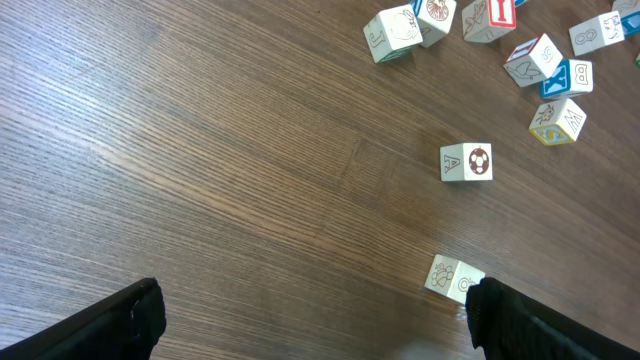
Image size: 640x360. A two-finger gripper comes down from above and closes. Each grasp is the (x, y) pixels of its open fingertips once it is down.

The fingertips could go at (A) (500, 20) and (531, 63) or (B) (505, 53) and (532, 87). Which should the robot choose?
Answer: B

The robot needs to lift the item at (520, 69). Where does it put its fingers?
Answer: [[506, 44], [538, 84]]

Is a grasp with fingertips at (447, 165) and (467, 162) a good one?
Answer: No

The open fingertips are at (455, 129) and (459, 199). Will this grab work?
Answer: Yes

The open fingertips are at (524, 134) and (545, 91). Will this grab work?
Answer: No

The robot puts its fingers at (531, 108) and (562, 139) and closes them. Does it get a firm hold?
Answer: Yes

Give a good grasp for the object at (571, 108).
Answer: [[530, 101], [561, 148]]

